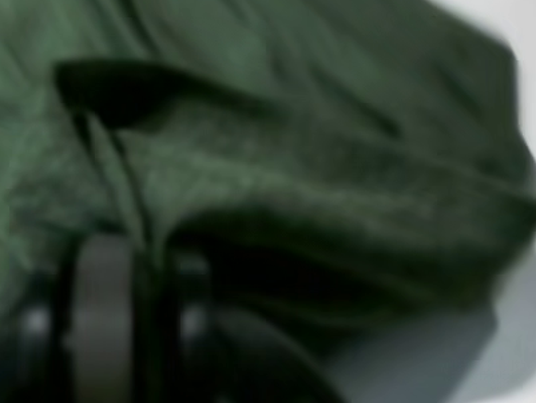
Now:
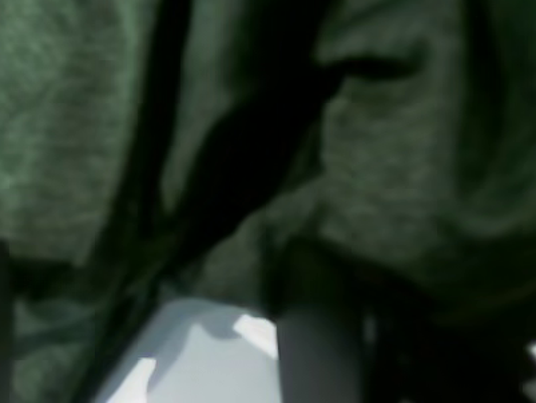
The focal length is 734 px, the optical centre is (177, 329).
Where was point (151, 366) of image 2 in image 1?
hidden
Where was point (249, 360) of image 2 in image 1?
hidden
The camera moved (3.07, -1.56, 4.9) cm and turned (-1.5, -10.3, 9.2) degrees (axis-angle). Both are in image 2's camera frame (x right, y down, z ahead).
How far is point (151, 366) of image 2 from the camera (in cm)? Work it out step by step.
Same point in image 1: hidden, so can't triangulate
Estimated depth ≈ 15.5 cm
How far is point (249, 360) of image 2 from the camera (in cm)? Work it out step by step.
Same point in image 1: hidden, so can't triangulate
Estimated depth ≈ 14.4 cm
